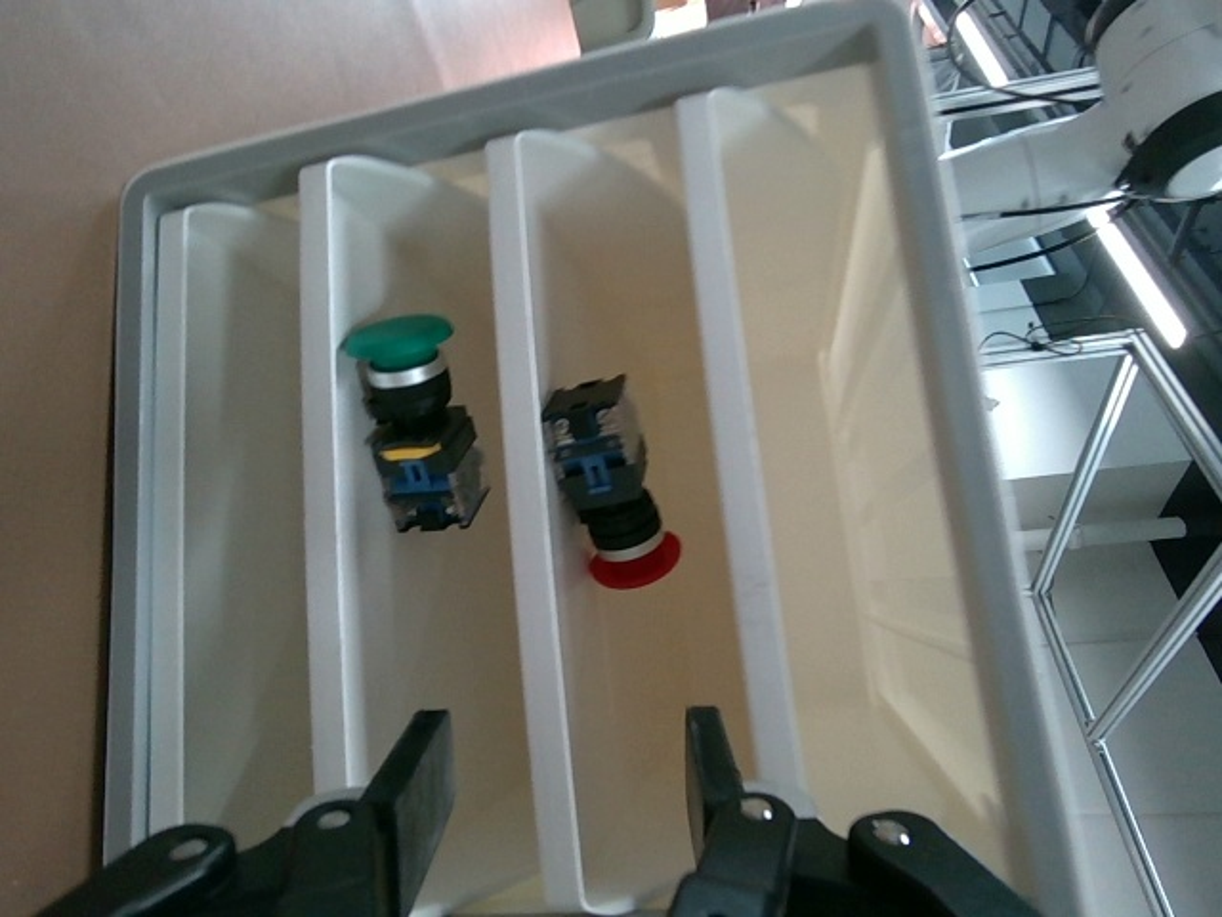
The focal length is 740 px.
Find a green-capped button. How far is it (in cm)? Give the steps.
Pixel: (392, 344)
Edge pixels: (350, 355), (450, 330)
Size in pixels = sqrt((450 - 350)^2 + (355 - 330)^2) = 103 px
Actual size ≈ 3.6 cm
Distance from the camera = focal length * actual size / size in pixels = 740 * 3.6 / 103 = 25.9 cm
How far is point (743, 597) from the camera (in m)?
0.213
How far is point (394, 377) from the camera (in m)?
0.262
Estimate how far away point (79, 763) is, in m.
0.238
